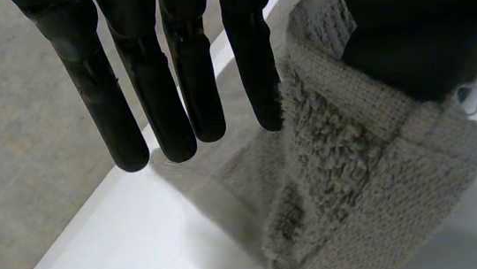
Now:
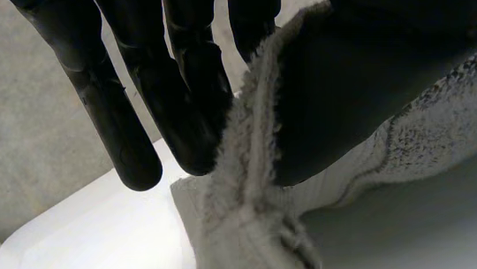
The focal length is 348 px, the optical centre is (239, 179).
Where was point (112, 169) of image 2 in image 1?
[86, 201]
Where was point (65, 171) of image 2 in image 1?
[39, 220]
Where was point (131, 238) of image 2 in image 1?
[105, 251]
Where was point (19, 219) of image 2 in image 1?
out of view
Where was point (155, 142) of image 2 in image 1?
hidden
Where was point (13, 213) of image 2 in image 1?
out of view
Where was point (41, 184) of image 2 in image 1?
[18, 243]
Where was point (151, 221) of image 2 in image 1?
[121, 226]
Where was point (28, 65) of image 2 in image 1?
out of view
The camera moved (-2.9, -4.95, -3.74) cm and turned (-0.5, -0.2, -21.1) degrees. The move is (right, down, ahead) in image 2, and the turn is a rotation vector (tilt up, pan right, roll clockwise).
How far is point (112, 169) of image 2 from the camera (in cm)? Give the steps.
Match in image 1: (86, 201)
Lens distortion: small
With the camera's turn undone = (86, 201) rotated by (0.5, 0.2, 21.1) degrees = (90, 142)
Shift in y = 142 - 169 = -27 px
Pixels from centre = 142 - 179 = -37 px
Depth = (focal length · move down - pixels from centre · move ahead) / shift = (348 · (-4.95) - (-37) · (-3.74)) / (-27) = (-1722.6 - 138.38) / (-27) = -1860.98 / (-27) = 68.9 cm
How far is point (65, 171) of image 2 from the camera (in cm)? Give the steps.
Match in image 1: (39, 220)
Lens distortion: small
With the camera's turn undone = (39, 220) rotated by (0.5, 0.2, 21.1) degrees = (40, 143)
Shift in y = 143 - 171 = -28 px
Pixels from centre = 143 - 179 = -36 px
Depth = (focal length · move down - pixels from centre · move ahead) / shift = (348 · (-4.95) - (-36) · (-3.74)) / (-28) = (-1722.6 - 134.64) / (-28) = -1857.24 / (-28) = 66.3 cm
